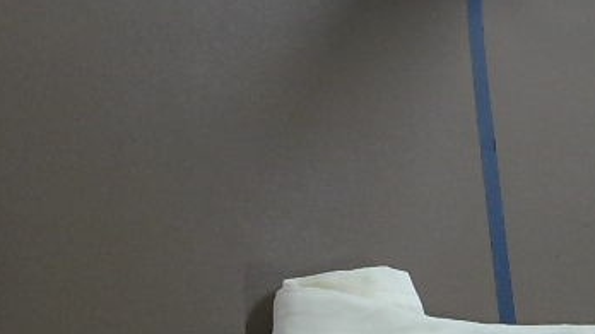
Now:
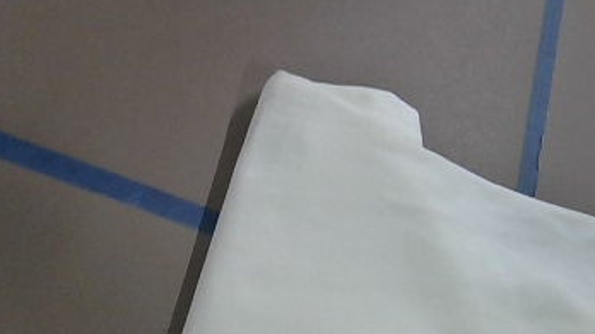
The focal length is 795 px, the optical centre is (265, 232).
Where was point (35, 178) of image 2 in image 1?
out of view
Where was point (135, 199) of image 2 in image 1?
out of view
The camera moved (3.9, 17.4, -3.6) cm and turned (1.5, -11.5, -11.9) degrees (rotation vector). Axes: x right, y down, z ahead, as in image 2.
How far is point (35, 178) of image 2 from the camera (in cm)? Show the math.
Match in image 1: out of view, so can't triangulate
Depth ≈ 29.5 cm
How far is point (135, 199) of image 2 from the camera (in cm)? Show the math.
Match in image 1: out of view, so can't triangulate
Depth ≈ 30.5 cm
